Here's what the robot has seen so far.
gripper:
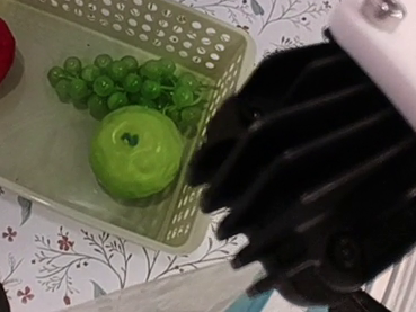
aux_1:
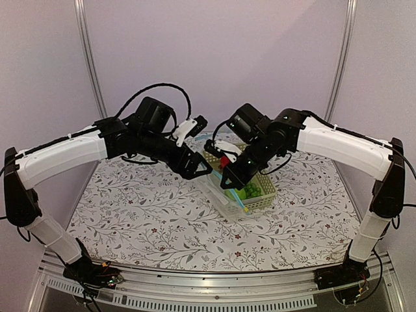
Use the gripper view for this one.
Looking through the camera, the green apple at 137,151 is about 11.3 inches away.
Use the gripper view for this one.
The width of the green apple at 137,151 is 2.8 inches.
